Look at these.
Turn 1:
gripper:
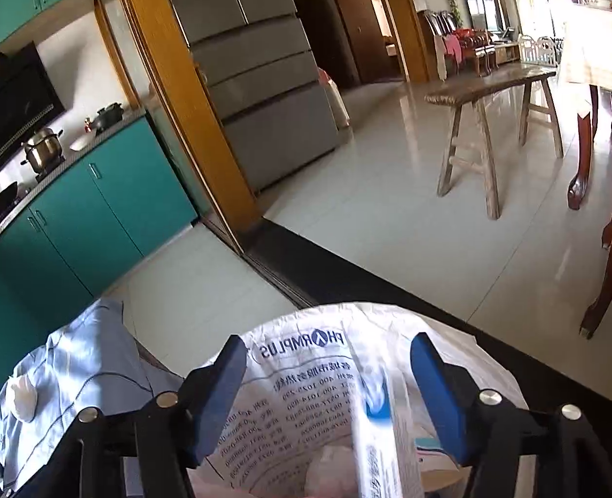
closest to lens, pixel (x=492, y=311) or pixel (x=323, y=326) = Pixel (x=323, y=326).
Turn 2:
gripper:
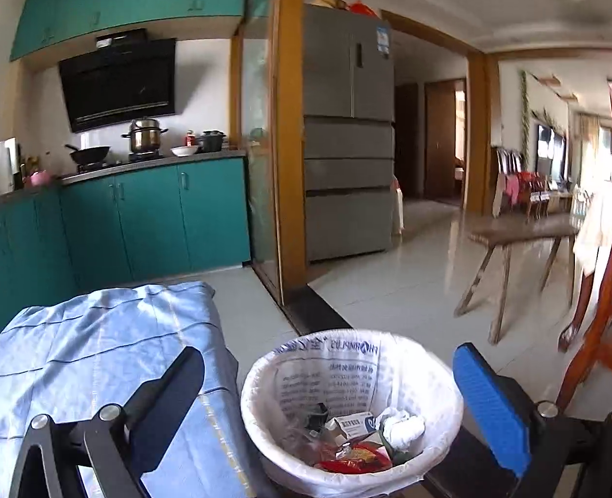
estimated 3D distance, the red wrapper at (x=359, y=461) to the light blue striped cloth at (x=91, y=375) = 40.6 cm.
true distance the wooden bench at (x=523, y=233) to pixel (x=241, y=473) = 142.0 cm.
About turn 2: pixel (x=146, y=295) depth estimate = 57.9 cm.
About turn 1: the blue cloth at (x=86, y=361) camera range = 29.6 cm.
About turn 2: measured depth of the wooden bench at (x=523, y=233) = 112.0 cm.
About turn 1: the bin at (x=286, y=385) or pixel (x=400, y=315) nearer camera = Pixel (x=400, y=315).
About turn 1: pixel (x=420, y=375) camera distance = 9.4 cm.
